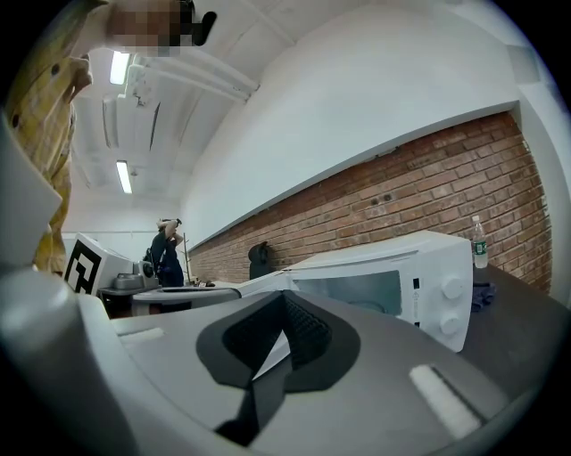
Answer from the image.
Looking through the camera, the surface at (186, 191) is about 2998 millimeters away.
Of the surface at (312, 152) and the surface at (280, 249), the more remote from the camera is the surface at (280, 249).
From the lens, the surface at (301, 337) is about 83 millimeters away.
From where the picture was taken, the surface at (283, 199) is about 999 millimeters away.
